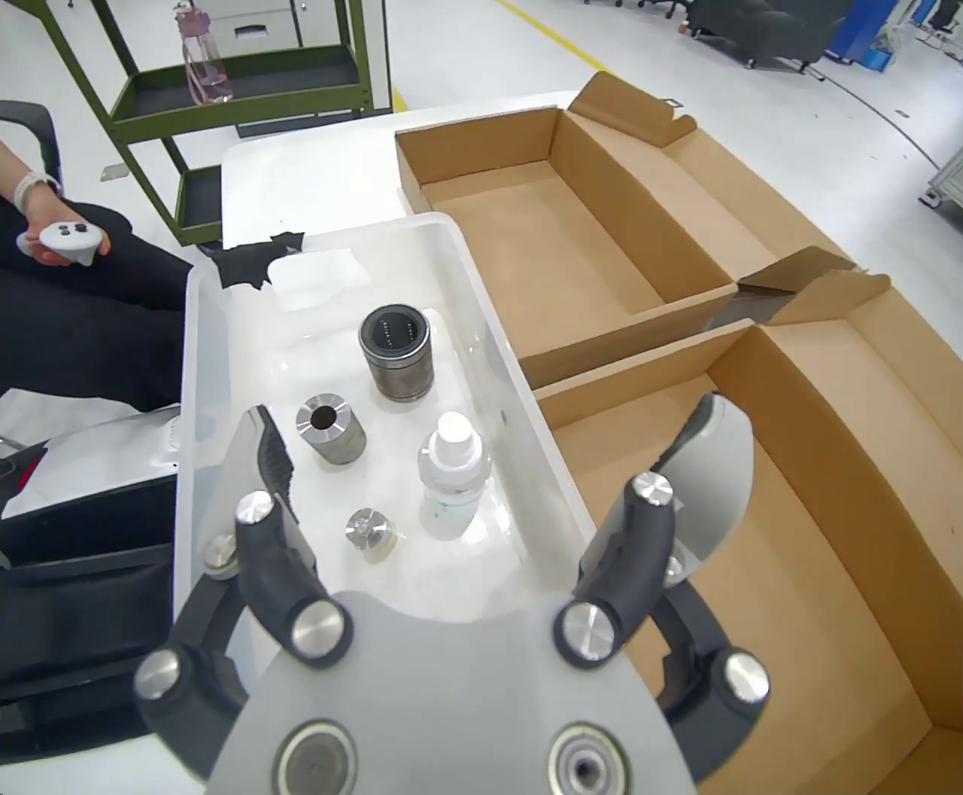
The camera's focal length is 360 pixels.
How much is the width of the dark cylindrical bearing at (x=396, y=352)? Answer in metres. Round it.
0.05 meters
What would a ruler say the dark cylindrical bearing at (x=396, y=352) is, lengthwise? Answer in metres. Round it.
0.08 meters
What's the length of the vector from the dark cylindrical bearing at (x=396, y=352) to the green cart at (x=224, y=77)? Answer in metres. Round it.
1.19 meters
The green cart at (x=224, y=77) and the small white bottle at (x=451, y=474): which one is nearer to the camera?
the small white bottle
